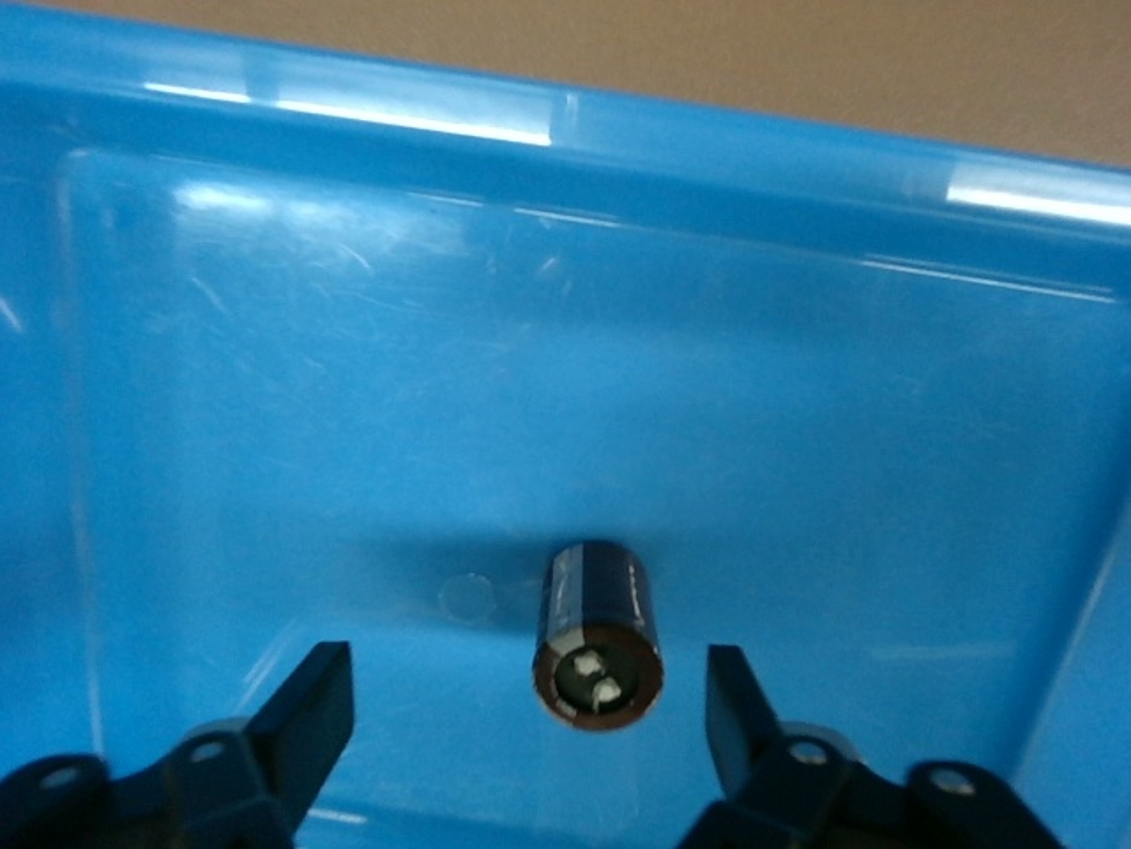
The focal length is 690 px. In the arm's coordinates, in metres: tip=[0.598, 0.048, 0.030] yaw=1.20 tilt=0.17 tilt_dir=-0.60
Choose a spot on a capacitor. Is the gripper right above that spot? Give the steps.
Capacitor: pixel (598, 667)
Where the gripper would land: (539, 617)
Error right in the picture ≈ 0.018 m
Error up in the picture ≈ 0.010 m (measured in the arm's xy plane; from this camera angle, the point appears below the landing spot)
Picture right, in the arm's axes = (cos(yaw), sin(yaw)) = (cos(1.20), sin(1.20)) = (0.362, 0.932)
Picture up, in the arm's axes = (-sin(yaw), cos(yaw)) = (-0.932, 0.362)
Move = error right · picture right + error up · picture up = 0.018 · (0.362, 0.932) + 0.010 · (-0.932, 0.362) = (-0.003, 0.020) m
New position = tip + move = (0.598, 0.048) + (-0.003, 0.020) = (0.595, 0.068) m
Distance to move = √((-0.003)² + 0.020²) = 0.02022 m
Lined up (within 0.02 m)? 0.02022 ≥ 0.02, so no
